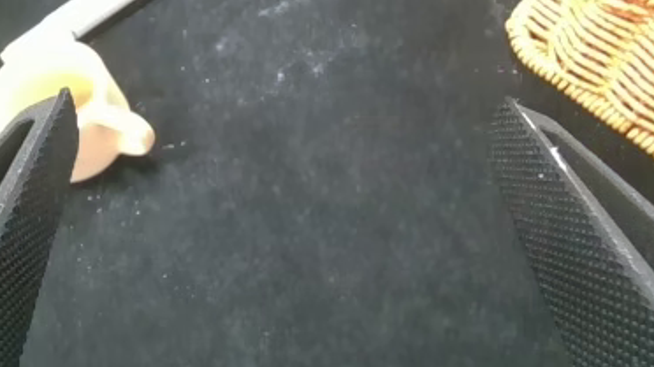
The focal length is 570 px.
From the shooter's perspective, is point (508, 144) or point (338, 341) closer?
point (508, 144)

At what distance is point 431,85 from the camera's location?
25.6cm

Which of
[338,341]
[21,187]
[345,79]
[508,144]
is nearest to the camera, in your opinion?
[21,187]

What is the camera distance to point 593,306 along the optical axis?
0.090 meters

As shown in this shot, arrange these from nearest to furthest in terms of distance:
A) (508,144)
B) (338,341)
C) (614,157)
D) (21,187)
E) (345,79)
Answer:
(21,187)
(508,144)
(338,341)
(614,157)
(345,79)

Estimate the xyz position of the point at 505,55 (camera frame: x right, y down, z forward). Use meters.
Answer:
(0.077, -0.056, 0.259)

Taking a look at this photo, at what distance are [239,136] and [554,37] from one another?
0.135 m

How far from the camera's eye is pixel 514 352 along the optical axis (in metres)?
0.209

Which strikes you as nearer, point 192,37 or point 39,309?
point 39,309

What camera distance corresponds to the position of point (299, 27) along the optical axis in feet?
0.902

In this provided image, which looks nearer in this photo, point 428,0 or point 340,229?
point 340,229

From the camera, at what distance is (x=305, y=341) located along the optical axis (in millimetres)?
214

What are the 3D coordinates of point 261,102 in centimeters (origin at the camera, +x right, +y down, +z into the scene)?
(-3.0, -3.7, 25.8)

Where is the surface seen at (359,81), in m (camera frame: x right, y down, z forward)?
(0.014, -0.046, 0.259)

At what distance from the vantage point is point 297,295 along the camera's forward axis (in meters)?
0.221

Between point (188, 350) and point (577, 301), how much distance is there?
0.157 metres

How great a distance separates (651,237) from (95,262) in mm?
202

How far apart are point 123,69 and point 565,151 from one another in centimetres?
22.7

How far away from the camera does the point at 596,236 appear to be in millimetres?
89

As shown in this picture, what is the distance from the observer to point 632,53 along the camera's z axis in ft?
0.693

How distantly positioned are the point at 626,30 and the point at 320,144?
0.117 metres

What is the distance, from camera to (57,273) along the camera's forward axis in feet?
0.756
